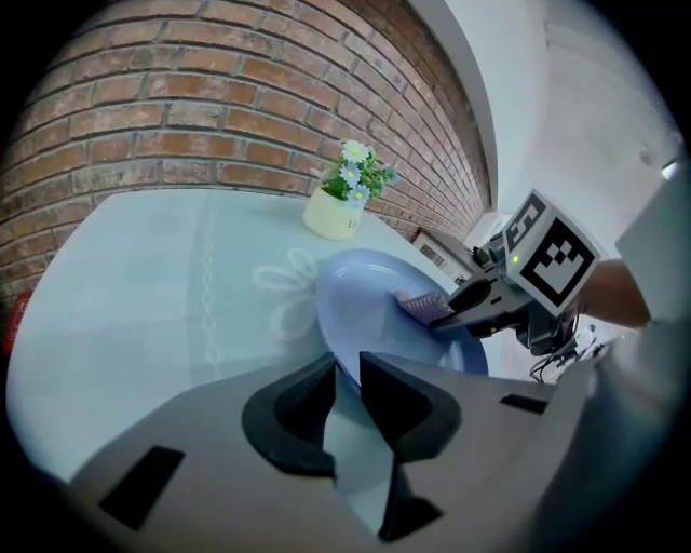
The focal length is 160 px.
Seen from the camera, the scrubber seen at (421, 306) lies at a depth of 7 inches.
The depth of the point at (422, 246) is 39 inches.
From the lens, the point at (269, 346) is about 5 inches away.
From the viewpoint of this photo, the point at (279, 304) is 6 inches away.
